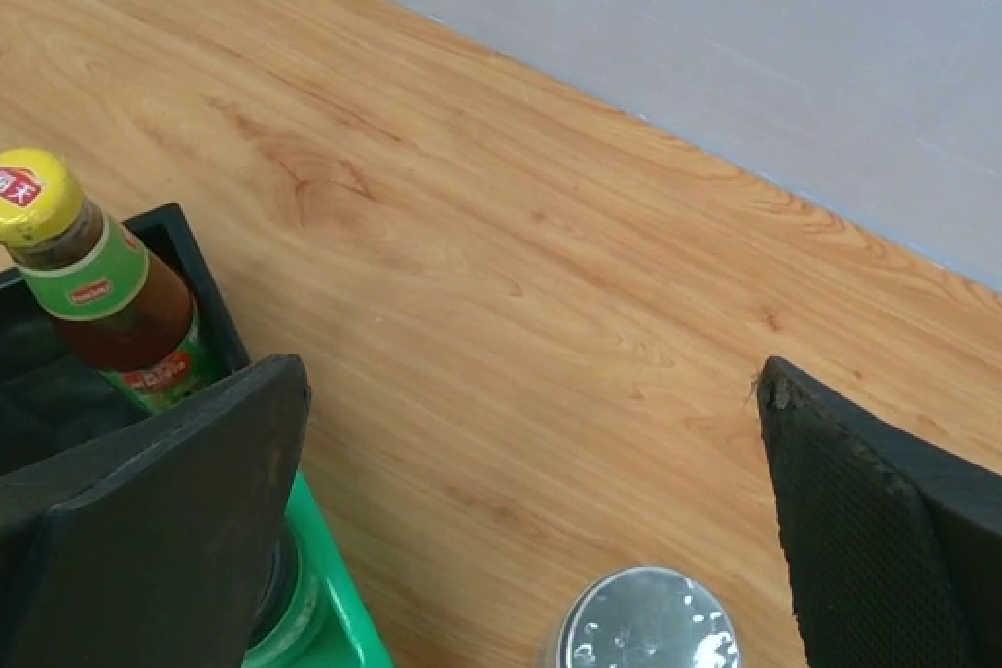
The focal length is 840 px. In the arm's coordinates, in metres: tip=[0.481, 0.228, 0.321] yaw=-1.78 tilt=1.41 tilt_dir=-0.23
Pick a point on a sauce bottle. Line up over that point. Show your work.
Sauce bottle: at (113, 298)
Going straight down, the gripper lands at: (483, 623)
Gap right in the picture ≈ -0.148 m
Gap up in the picture ≈ 0.092 m
Picture right, in the arm's axes = (cos(yaw), sin(yaw)) = (cos(-1.78), sin(-1.78)) = (-0.208, -0.978)
Picture up, in the arm's axes = (-sin(yaw), cos(yaw)) = (0.978, -0.208)
Move = gap right × picture right + gap up × picture up = -0.148 × (-0.208, -0.978) + 0.092 × (0.978, -0.208) = (0.121, 0.126) m
Target = tip + move = (0.481, 0.228) + (0.121, 0.126) = (0.602, 0.354) m
Distance to move = √(0.121² + 0.126²) = 0.175 m
Lined up to begin with (within 0.02 m)? 0.175 ≥ 0.02, so no
